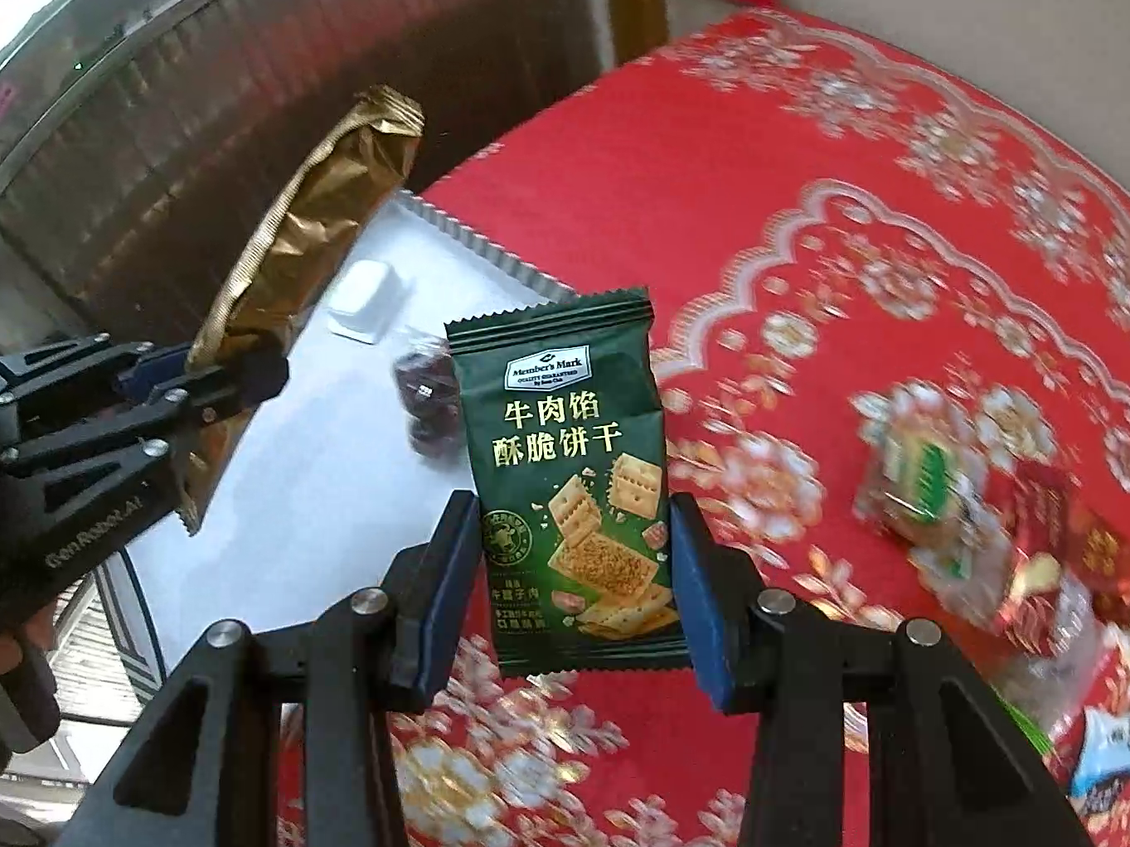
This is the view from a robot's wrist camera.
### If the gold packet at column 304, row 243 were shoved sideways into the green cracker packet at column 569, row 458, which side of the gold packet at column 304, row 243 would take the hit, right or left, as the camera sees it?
right

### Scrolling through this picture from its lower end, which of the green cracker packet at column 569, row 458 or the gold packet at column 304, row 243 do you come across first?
the green cracker packet

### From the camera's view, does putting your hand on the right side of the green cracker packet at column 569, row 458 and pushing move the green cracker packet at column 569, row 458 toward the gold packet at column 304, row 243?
yes

